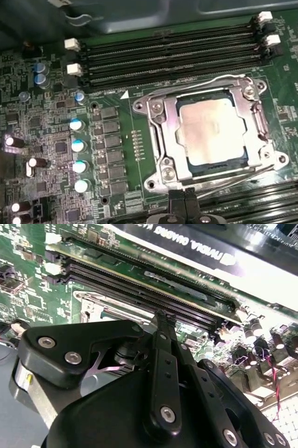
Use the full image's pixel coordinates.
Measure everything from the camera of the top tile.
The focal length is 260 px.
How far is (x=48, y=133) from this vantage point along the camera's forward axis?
19.2 centimetres

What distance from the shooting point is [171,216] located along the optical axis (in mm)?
115

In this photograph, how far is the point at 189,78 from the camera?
0.651 feet

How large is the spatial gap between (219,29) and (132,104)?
3.60 inches

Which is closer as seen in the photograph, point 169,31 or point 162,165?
point 162,165

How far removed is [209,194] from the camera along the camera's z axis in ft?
0.583

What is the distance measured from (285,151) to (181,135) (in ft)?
0.251

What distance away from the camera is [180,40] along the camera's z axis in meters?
0.203

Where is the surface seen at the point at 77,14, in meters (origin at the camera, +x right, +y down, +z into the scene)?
(-0.050, -0.069, 0.187)

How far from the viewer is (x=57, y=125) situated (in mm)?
193

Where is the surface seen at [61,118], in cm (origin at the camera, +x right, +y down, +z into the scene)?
(-6.3, 0.5, 19.4)

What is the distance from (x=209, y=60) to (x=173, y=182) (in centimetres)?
9.5

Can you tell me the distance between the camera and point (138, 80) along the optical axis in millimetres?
197

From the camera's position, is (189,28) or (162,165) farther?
(189,28)

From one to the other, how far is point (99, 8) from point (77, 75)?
0.050m

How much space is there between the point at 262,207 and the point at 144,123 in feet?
0.321

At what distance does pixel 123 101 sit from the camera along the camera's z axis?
0.643 feet

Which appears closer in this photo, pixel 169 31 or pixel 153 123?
pixel 153 123

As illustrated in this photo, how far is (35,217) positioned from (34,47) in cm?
11.8

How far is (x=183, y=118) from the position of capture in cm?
18.4

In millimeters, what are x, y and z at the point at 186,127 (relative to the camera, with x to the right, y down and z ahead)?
(26, 10, 183)
